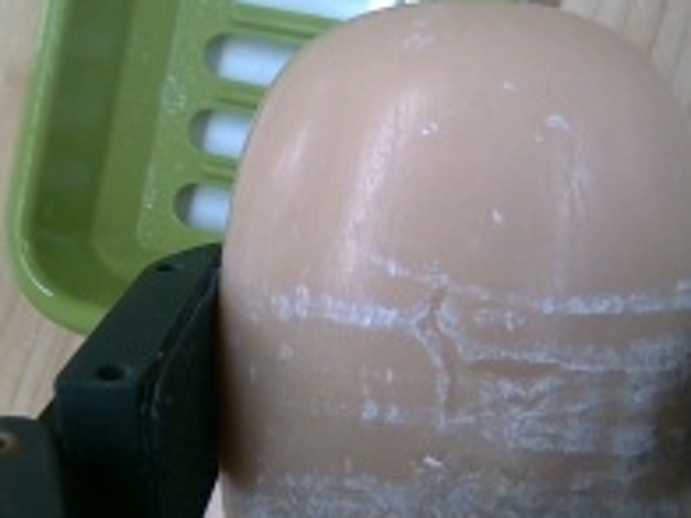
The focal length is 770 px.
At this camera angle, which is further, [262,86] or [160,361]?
[262,86]

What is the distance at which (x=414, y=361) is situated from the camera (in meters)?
0.071

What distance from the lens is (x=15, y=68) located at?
0.645ft

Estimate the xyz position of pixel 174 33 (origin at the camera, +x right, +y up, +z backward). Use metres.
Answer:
(-0.038, 0.051, -0.176)

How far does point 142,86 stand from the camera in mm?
175

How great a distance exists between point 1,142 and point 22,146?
4.7 centimetres

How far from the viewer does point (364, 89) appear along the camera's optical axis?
7.6cm

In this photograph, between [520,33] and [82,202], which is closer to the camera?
[520,33]

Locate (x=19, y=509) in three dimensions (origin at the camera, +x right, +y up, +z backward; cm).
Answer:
(-2.6, -2.0, -6.1)

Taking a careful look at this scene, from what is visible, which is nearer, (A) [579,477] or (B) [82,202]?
(A) [579,477]

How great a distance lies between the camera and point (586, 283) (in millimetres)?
71

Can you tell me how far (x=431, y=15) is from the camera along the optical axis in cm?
8.1

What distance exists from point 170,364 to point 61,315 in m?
0.092

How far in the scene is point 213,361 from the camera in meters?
0.084

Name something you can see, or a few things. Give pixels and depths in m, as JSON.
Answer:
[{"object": "tan soap bar", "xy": [467, 325], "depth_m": 0.070}]

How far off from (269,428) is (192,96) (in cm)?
11.7

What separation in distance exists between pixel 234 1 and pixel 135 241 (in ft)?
0.192

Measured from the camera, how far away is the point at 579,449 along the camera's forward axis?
0.235ft
